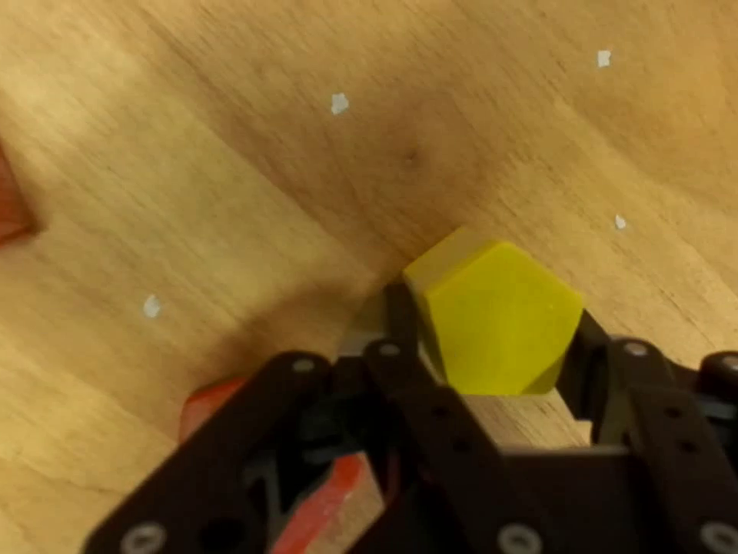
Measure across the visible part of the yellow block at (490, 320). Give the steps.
True size ~ 5.0 cm
Edges: (414, 261), (559, 374)
Size in pixels = sqrt((559 - 414)**2 + (374 - 261)**2) = 184 px
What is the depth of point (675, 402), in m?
0.099
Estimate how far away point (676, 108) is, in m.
0.181
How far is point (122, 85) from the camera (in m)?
0.151
